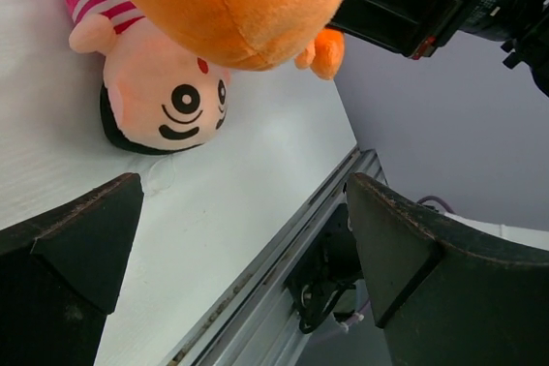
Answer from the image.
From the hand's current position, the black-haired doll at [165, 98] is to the left.
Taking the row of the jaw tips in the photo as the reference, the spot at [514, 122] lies above it.
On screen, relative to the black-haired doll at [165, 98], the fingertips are lower.
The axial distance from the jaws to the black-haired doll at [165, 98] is 10.2 cm.
